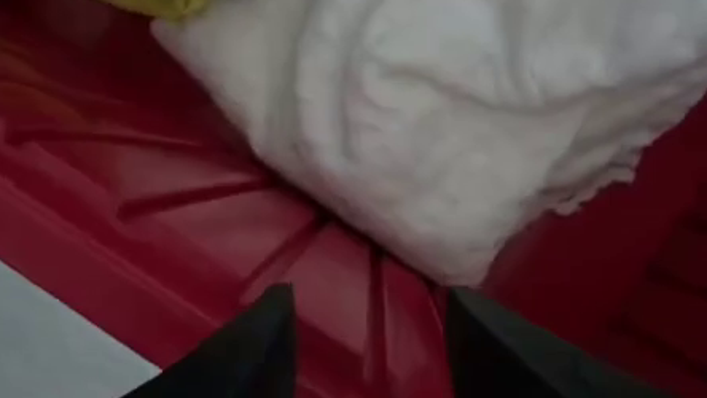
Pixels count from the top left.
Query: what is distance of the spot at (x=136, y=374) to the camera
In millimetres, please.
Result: 311 mm
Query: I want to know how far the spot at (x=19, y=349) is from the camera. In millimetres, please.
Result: 308 mm
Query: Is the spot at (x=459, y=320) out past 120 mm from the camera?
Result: no
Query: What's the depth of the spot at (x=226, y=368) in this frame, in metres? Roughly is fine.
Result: 0.07 m
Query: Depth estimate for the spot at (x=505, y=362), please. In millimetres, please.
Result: 79 mm
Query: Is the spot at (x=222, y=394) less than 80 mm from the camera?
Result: yes
